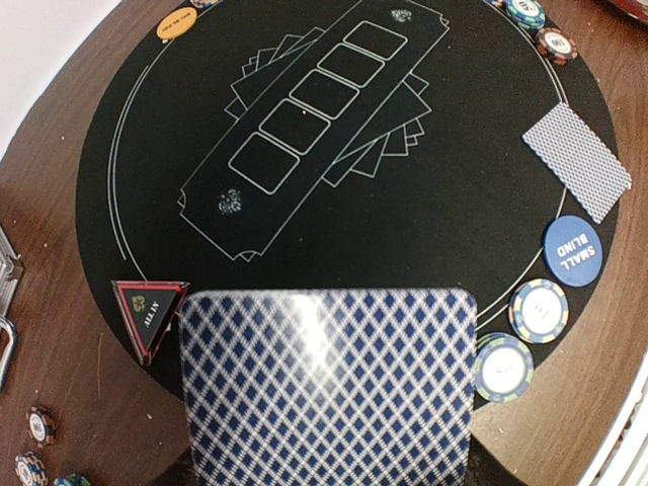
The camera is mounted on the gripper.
Question: Quick one: how much further out is the red triangle marker at column 148, row 313 than pixel column 260, row 307? (Unit: centimetres)
Answer: 14.9 centimetres

Question: Is distance camera to pixel column 212, row 155 smaller than 50 centimetres? Reply YES or NO.
Answer: YES

Question: If you measured from the camera, would pixel column 199, row 429 or pixel column 51, row 133 be closer?
Answer: pixel column 199, row 429

